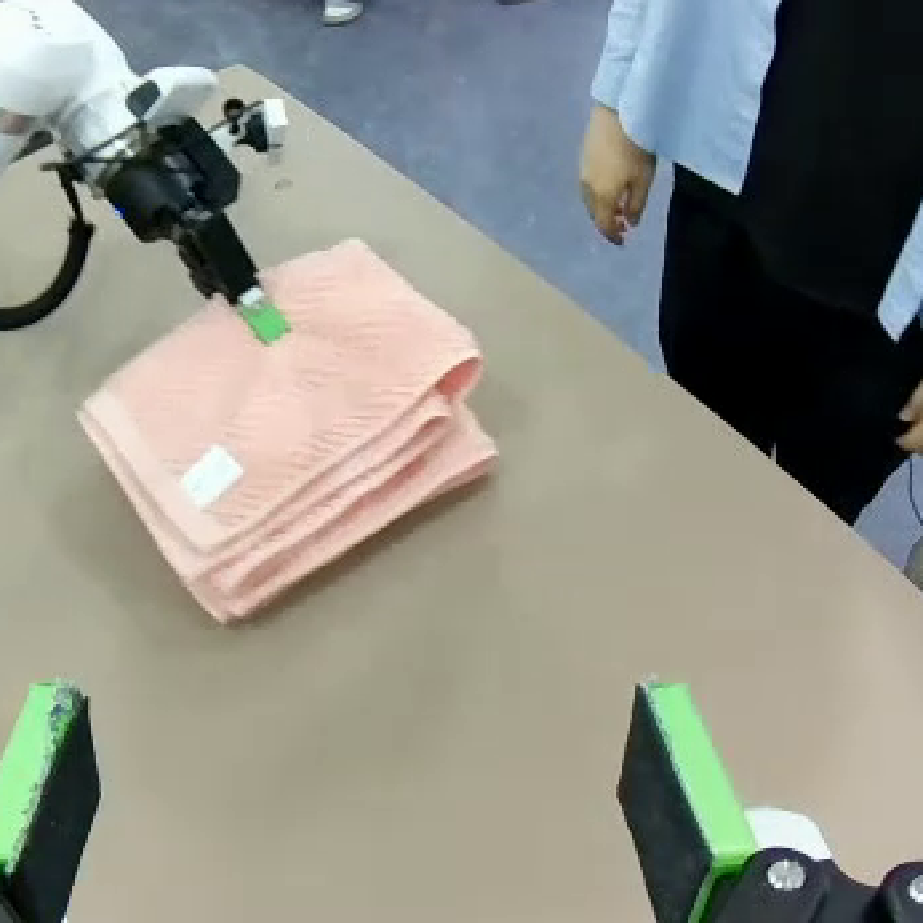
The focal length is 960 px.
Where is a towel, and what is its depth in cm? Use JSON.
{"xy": [289, 430], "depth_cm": 64.7}
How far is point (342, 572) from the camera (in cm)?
66.5
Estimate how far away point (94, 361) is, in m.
0.818
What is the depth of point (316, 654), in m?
0.627
